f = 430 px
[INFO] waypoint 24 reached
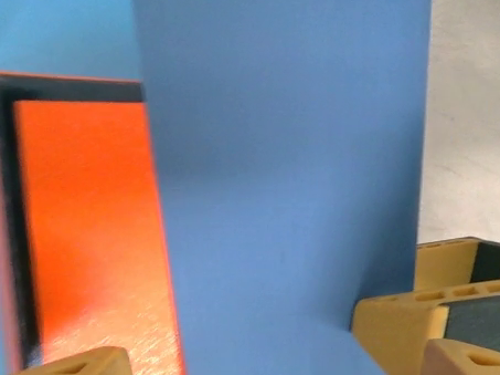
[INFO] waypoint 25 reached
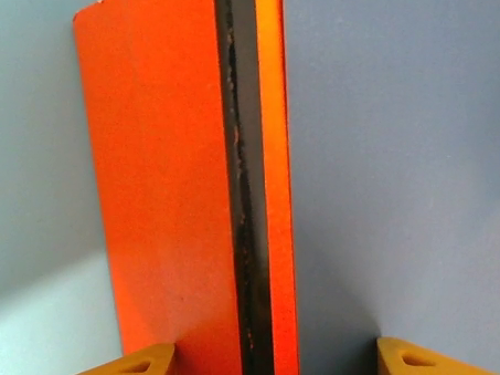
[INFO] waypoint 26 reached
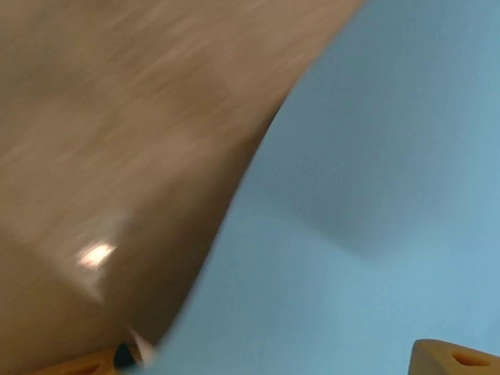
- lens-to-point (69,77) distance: 6.5 centimeters
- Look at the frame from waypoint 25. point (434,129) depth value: 8.7 centimeters
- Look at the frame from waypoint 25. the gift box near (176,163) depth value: 7.1 centimeters
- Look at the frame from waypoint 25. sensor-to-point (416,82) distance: 8.1 centimeters
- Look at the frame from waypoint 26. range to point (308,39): 7.8 centimeters
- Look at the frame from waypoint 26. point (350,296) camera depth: 11.4 centimeters
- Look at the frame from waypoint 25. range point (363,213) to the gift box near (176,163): 3.4 centimeters
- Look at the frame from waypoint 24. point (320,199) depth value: 14.5 centimeters
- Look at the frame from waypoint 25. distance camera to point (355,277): 7.7 centimeters
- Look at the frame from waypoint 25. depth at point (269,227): 6.3 centimeters
